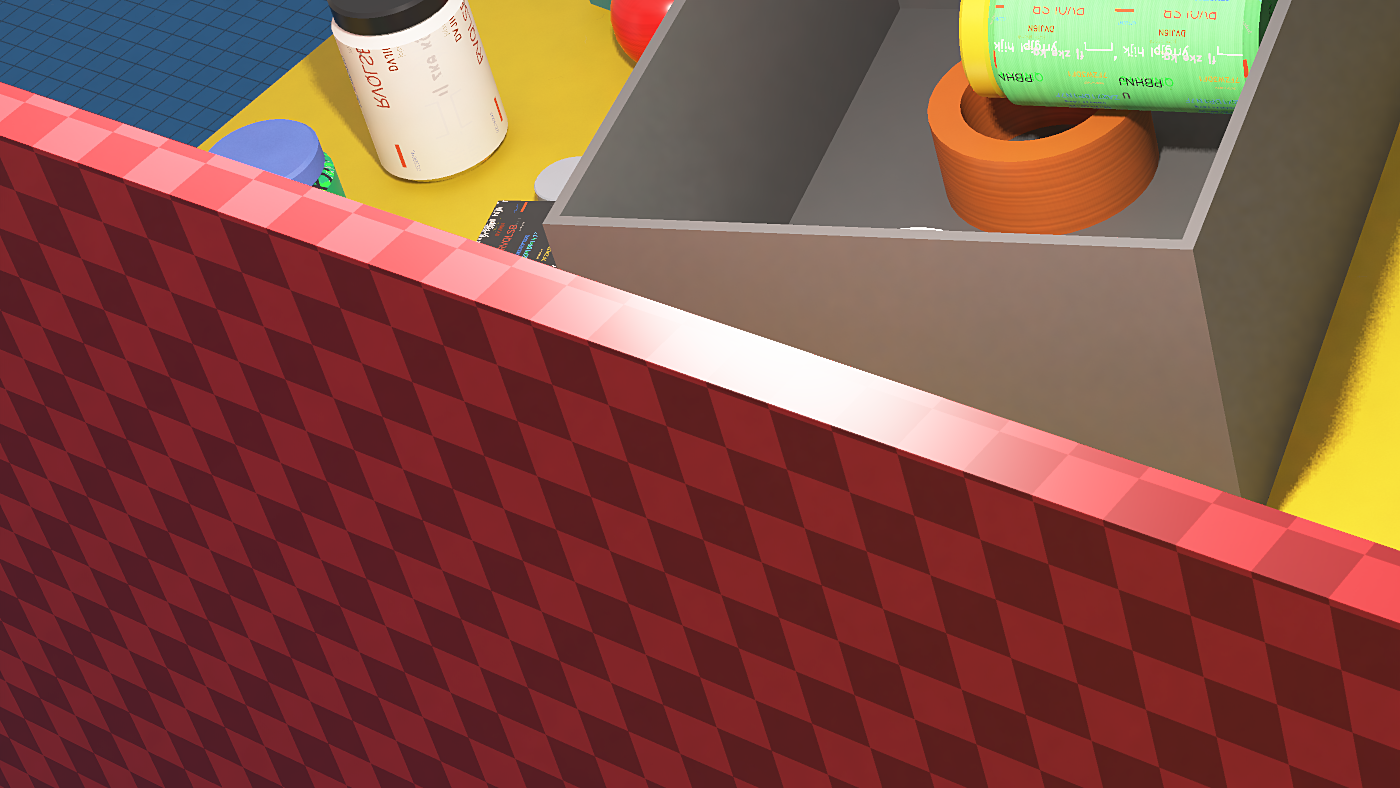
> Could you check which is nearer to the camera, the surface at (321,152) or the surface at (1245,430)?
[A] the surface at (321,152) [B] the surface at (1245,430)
B
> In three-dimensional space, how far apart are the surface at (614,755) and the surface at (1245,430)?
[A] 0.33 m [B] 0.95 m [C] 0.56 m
C
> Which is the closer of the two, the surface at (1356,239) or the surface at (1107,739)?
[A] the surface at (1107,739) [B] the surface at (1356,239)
A
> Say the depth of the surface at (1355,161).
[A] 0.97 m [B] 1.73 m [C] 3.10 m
B
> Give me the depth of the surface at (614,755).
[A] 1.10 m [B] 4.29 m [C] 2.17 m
A
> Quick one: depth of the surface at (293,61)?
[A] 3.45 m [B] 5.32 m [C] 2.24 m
A
